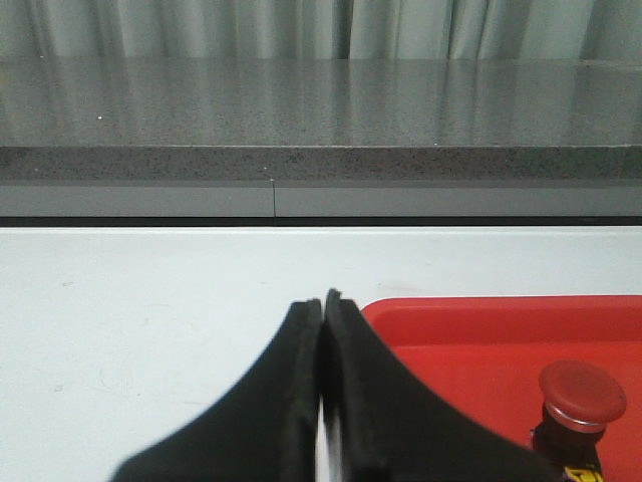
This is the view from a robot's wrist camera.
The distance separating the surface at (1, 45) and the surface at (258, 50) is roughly 21.7 inches.
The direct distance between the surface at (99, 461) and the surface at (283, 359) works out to 10.5 inches.
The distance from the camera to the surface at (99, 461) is 11.6 inches.
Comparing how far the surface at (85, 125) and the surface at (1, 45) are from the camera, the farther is the surface at (1, 45).
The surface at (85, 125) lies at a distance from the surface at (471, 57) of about 31.9 inches.
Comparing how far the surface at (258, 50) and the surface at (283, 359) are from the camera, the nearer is the surface at (283, 359).
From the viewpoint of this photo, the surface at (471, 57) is 42.2 inches away.
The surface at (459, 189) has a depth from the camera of 21.9 inches.
